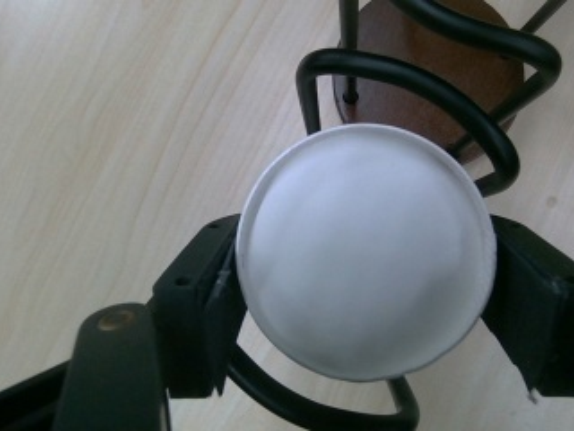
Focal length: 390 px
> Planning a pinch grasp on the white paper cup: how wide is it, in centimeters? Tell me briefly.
Around 5.4 cm, I'd say.
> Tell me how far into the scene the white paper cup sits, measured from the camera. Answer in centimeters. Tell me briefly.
8.1 cm from the camera.
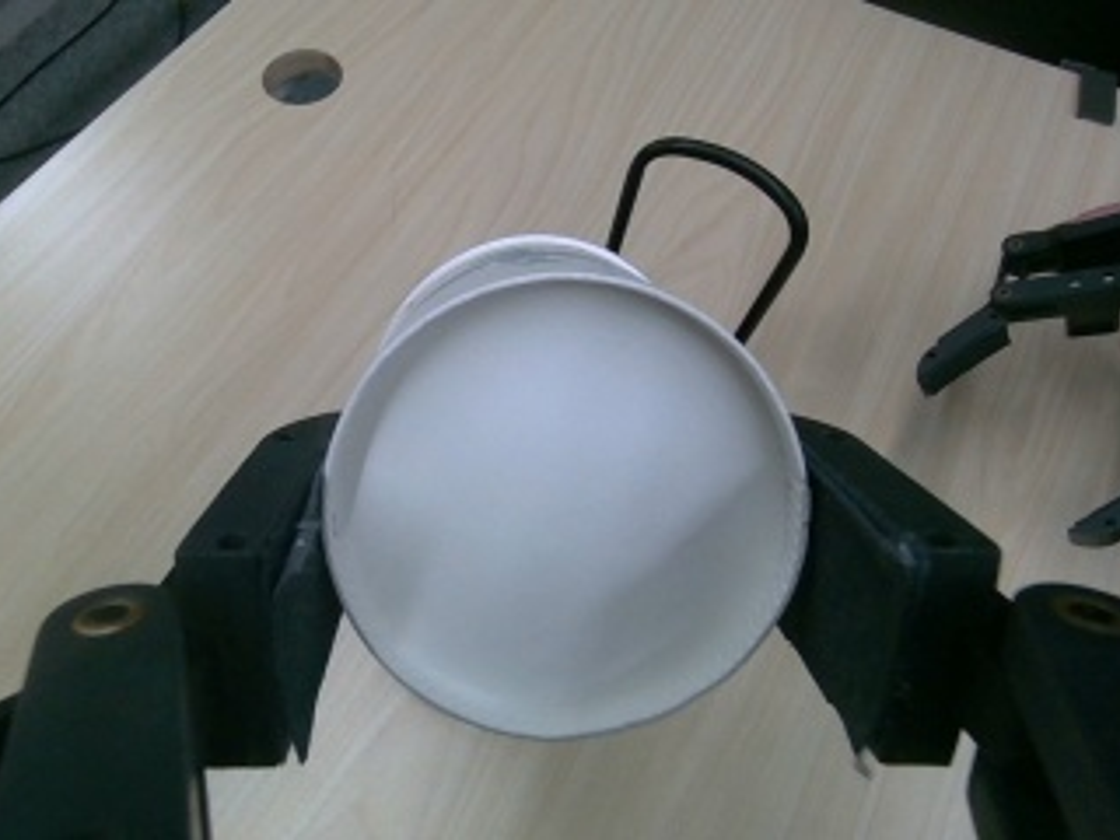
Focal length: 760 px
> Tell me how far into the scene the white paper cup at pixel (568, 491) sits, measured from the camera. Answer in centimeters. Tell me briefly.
8.4 cm from the camera.
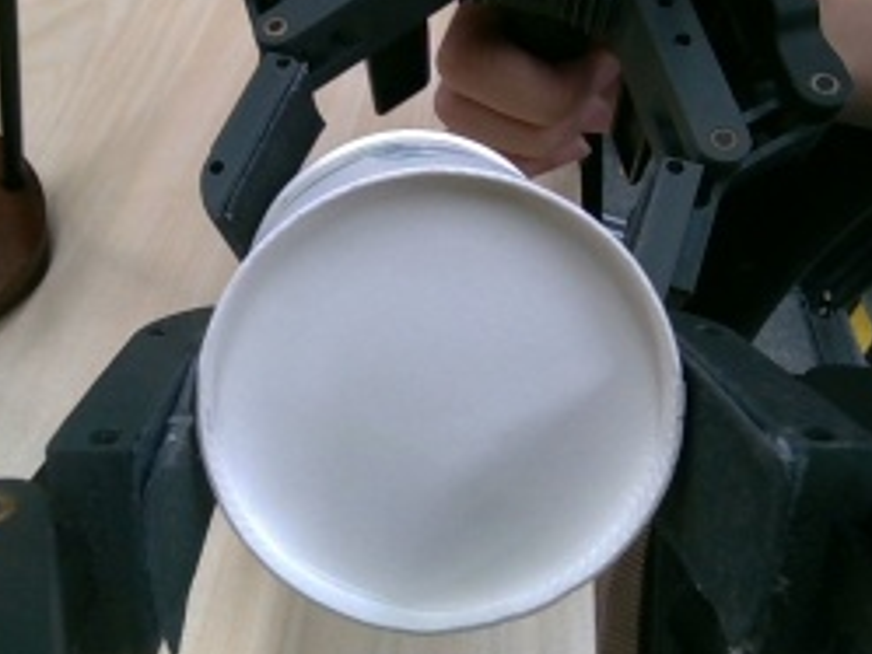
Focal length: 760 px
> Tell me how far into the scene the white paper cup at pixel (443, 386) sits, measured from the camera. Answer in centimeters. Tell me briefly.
8.3 cm from the camera.
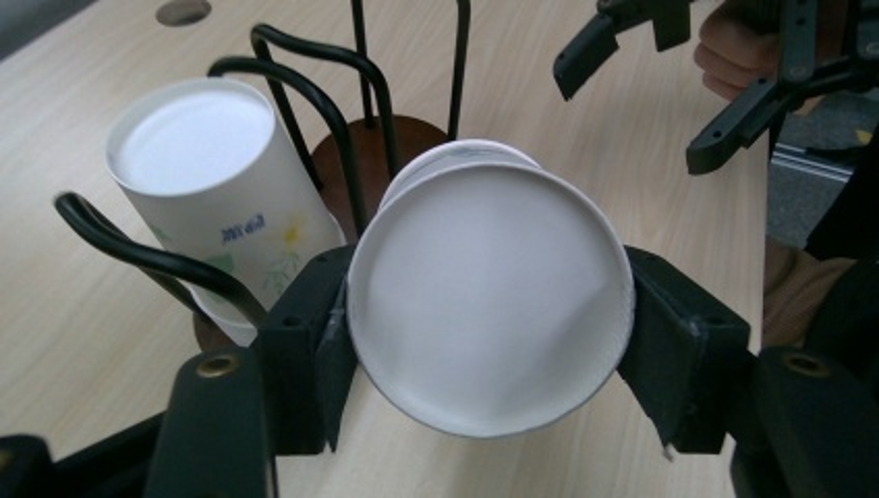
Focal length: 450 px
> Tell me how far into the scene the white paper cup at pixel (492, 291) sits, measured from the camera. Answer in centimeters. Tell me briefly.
8.3 cm from the camera.
